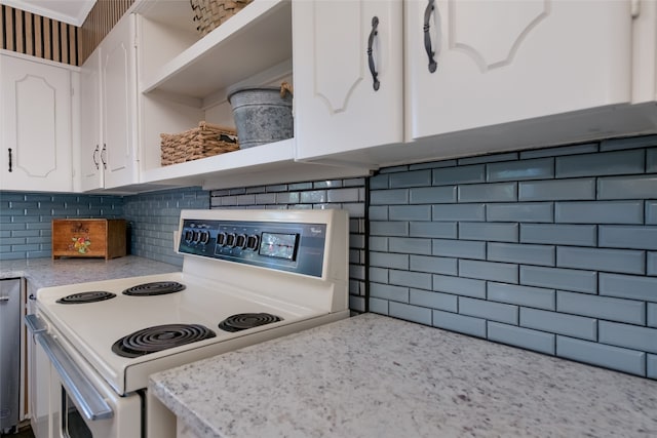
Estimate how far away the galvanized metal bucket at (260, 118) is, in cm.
114.2
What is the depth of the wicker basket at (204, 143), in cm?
139.2
